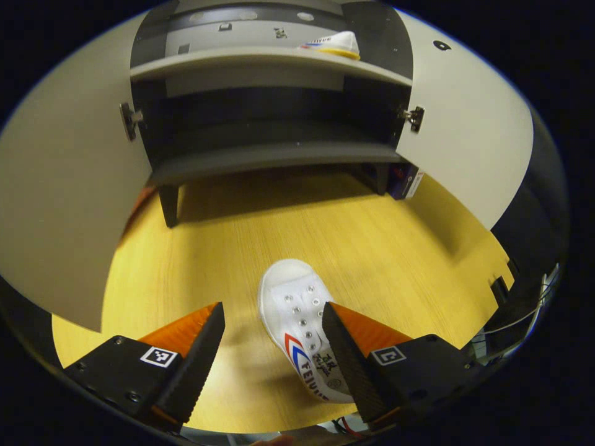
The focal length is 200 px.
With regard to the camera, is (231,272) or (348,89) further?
(348,89)

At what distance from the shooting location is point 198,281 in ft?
0.773

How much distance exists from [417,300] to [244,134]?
451mm

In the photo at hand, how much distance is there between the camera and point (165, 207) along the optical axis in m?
0.273

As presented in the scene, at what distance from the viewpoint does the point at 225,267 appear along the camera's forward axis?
25.9 cm

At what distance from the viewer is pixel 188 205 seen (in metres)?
0.345

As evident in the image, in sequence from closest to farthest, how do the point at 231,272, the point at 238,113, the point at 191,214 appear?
the point at 231,272 → the point at 191,214 → the point at 238,113

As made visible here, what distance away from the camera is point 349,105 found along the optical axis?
462mm

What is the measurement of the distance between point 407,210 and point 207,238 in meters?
0.416

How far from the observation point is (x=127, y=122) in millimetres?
132

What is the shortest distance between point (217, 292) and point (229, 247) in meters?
0.083

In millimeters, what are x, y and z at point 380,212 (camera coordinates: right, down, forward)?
(174, -26, 388)

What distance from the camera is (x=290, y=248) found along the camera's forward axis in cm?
29.8

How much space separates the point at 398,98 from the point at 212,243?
468mm

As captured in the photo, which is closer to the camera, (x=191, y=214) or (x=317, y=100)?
(x=191, y=214)

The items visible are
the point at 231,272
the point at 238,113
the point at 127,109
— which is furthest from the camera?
the point at 238,113

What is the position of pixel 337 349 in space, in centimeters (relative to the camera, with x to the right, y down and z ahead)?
(2.9, 9.1, 10.2)

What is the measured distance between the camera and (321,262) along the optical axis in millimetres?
283

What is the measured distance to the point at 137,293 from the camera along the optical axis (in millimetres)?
200

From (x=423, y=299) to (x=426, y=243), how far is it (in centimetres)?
13.7

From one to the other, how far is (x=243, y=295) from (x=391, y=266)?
0.740 ft

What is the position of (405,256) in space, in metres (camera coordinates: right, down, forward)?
(0.188, 0.063, 0.301)

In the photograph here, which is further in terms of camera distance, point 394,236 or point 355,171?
point 355,171
